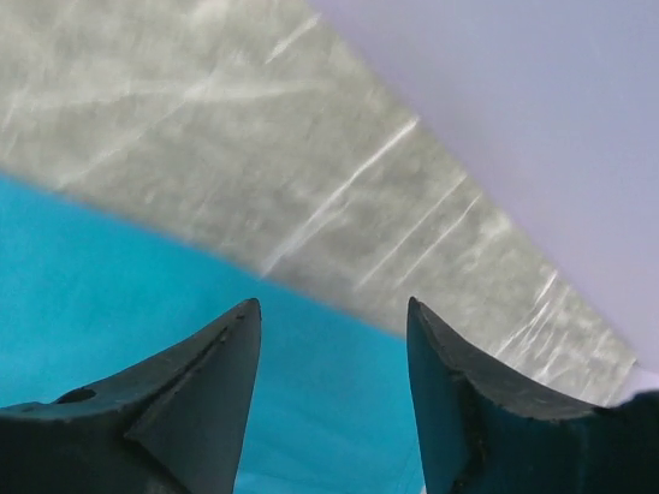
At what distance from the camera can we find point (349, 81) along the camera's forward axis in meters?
0.21

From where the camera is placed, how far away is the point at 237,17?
18.3cm

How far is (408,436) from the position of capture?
269 millimetres

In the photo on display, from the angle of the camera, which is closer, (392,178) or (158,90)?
(158,90)

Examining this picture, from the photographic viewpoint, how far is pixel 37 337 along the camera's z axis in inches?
6.50

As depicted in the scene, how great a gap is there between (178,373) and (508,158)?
19.6 centimetres

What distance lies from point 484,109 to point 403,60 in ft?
0.14

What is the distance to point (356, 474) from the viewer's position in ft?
0.83

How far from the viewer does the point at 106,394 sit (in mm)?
77

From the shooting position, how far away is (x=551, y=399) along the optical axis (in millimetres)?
74

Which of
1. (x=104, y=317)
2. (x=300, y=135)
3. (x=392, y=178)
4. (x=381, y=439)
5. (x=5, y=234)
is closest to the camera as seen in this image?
(x=5, y=234)

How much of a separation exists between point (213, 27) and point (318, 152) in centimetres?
6.4

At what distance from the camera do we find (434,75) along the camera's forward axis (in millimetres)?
204

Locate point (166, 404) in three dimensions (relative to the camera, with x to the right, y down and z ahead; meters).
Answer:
(-0.026, 0.025, 0.075)

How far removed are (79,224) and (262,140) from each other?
75 millimetres

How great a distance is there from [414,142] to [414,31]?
6.1cm

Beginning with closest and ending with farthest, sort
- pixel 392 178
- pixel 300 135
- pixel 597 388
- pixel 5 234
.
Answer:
pixel 5 234 < pixel 300 135 < pixel 392 178 < pixel 597 388

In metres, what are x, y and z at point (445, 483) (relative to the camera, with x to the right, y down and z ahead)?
(0.022, 0.044, 0.087)

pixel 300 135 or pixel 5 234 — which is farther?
pixel 300 135

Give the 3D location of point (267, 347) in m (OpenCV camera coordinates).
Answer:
(-0.028, 0.045, 0.212)

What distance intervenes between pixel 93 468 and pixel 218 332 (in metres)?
0.06

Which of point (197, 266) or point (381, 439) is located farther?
point (381, 439)

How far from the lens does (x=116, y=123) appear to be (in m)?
0.17
